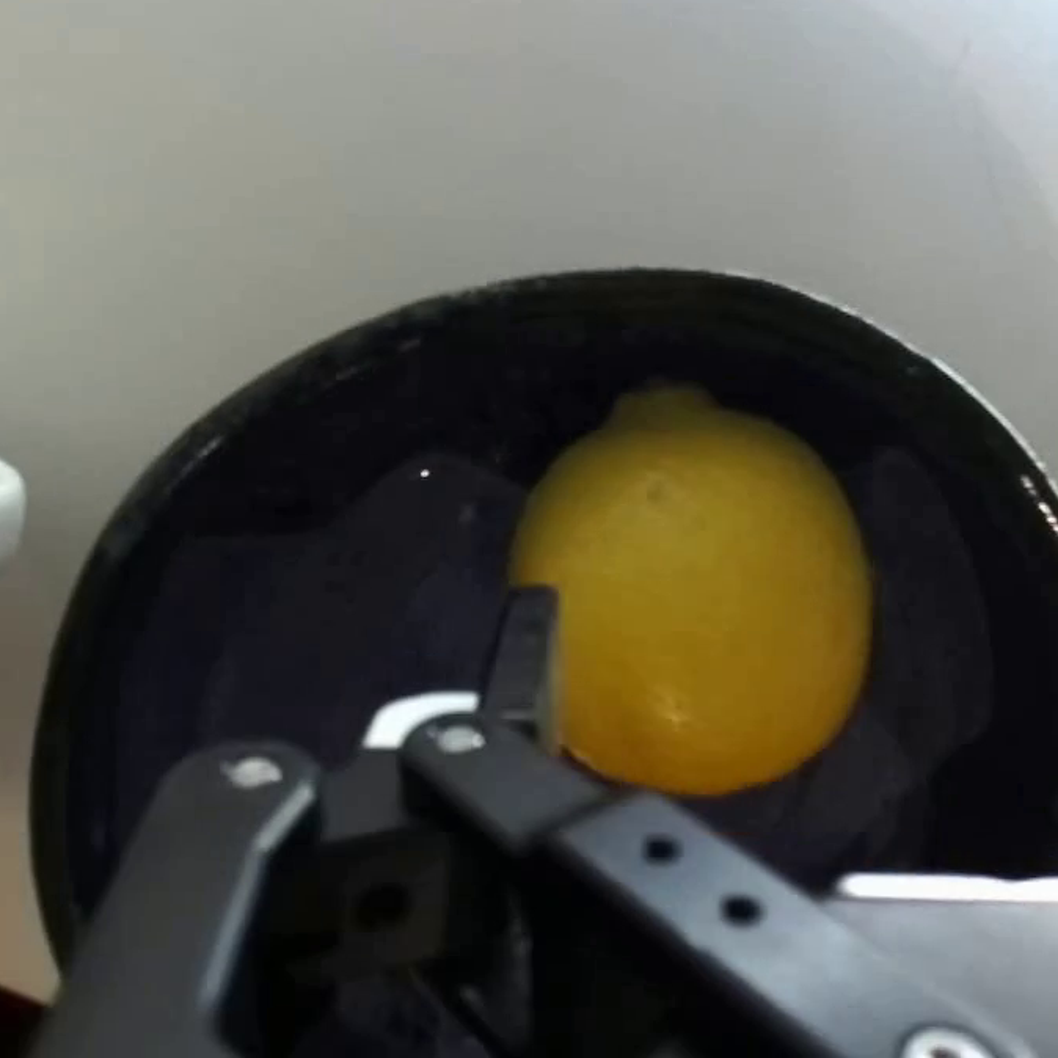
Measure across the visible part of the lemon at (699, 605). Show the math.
Real size ≈ 7.5 cm
Edges: (638, 391), (751, 783)
Size in pixels = √((751 - 638)² + (783 - 391)²) = 408 px
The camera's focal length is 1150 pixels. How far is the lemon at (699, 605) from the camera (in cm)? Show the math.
Distance = focal length · real size / size in pixels = 1150 · 7.5 / 408 = 21.1 cm
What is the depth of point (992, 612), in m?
0.226
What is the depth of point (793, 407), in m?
0.214
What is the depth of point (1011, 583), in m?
0.219
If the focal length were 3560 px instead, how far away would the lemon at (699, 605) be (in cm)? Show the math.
Distance = focal length · real size / size in pixels = 3560 · 7.5 / 408 = 65.4 cm
